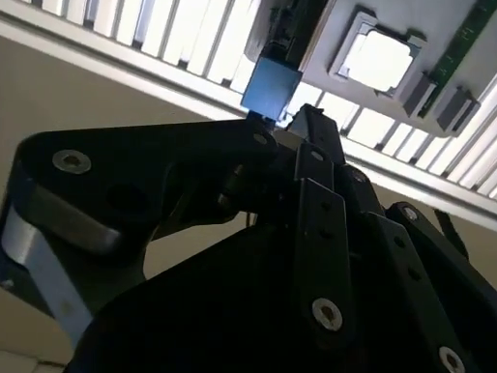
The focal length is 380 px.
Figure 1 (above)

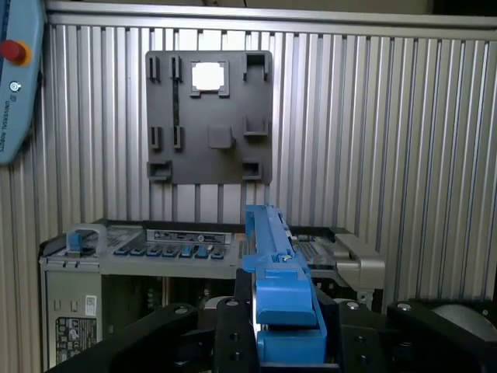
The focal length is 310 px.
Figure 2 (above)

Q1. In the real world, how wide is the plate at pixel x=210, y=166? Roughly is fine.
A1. Around 21 cm across.

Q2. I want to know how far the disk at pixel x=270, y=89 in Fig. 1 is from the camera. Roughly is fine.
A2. That's 17 cm.

